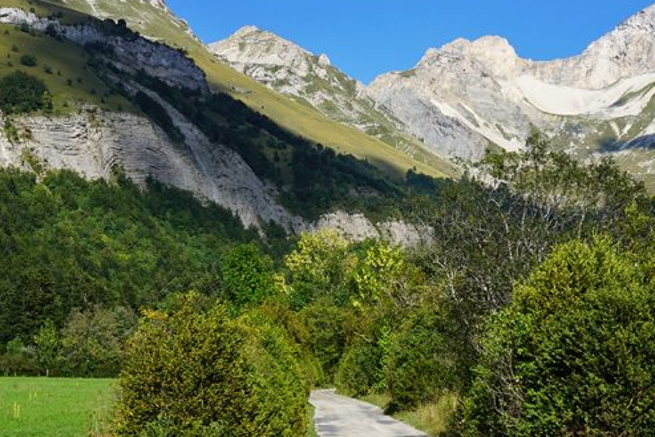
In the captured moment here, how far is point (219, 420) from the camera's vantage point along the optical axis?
22.4 metres

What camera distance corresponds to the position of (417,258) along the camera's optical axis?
125 ft

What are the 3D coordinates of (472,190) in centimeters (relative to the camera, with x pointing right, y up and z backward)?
(576, 113, -3405)

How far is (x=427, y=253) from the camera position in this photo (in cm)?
3579

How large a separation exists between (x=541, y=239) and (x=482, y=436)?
9.99 m

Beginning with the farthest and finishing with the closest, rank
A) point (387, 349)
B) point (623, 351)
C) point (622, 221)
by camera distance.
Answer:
point (387, 349), point (622, 221), point (623, 351)

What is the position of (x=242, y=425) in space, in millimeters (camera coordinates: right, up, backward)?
(-2218, -5347, -22639)

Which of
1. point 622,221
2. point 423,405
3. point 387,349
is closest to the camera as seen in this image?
point 622,221

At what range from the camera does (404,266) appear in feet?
206

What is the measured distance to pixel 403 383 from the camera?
5024 centimetres

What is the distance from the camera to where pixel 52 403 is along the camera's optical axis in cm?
5721

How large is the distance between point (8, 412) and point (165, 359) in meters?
31.6

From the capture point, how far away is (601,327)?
58.4 ft

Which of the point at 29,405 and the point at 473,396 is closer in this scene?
the point at 473,396

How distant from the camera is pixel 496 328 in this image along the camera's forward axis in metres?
23.2

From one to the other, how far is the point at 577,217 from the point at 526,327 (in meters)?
12.4

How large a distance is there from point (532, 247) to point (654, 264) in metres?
12.2

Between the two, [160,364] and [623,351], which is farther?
[160,364]

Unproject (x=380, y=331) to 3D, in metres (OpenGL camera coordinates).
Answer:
(3.95, -8.36, -64.70)

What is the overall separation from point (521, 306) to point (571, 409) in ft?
14.3

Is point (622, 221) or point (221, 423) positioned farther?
point (622, 221)

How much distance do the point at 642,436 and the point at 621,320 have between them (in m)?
2.24

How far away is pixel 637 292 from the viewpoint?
17764mm
